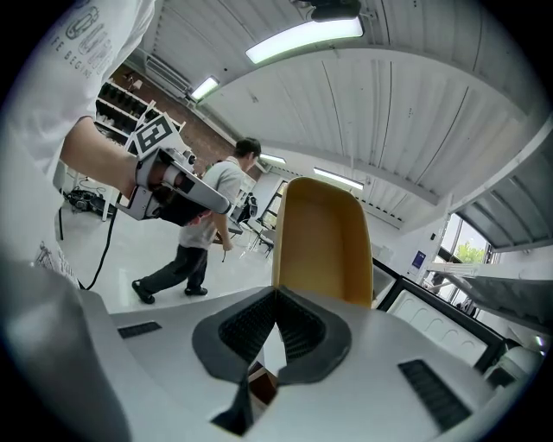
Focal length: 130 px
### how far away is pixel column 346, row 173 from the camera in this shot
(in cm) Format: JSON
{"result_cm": 283}

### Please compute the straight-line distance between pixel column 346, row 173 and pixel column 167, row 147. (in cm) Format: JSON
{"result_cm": 341}

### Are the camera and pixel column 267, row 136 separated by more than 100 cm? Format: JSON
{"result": true}

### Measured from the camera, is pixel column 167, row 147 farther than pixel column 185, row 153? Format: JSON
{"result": false}

